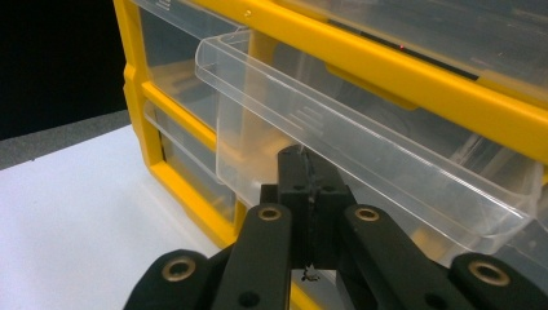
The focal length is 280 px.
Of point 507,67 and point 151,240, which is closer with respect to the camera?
point 507,67

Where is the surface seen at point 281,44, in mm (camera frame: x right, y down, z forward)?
(4, -51, 131)

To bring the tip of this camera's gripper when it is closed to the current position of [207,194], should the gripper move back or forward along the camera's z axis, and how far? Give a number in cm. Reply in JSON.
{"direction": "forward", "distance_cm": 14.8}

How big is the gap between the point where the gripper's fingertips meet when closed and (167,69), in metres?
0.149

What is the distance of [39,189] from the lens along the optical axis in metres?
0.285

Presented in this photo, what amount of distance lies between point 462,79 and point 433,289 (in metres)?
0.066

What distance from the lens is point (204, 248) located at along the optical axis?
10.25 inches

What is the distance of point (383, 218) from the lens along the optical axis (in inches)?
2.76

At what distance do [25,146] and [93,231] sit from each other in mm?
1014

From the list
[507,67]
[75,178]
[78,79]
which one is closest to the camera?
[507,67]

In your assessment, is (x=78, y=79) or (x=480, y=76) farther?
(x=78, y=79)

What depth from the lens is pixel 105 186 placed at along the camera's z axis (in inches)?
11.69

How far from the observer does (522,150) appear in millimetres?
80

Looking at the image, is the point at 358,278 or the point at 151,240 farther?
the point at 151,240

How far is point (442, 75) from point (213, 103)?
0.136 metres

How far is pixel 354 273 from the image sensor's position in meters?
0.069

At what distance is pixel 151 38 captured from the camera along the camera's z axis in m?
0.205

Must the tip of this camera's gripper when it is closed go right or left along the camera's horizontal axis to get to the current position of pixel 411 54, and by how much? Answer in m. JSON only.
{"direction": "right", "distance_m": 0.038}

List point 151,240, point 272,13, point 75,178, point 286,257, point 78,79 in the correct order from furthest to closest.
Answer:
point 78,79, point 75,178, point 151,240, point 272,13, point 286,257

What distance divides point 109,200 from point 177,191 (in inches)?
2.94

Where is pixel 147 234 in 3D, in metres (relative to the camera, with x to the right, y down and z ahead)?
(-0.118, 0.076, 0.264)

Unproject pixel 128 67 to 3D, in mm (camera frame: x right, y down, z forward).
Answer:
(-120, -72, 231)

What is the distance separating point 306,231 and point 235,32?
87 millimetres

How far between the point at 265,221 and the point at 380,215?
0.096 feet

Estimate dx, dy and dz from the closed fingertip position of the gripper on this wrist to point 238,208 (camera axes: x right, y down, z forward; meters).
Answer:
(-0.036, 0.036, 0.111)

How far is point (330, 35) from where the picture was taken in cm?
10.4

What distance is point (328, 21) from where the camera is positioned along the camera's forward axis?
0.360ft
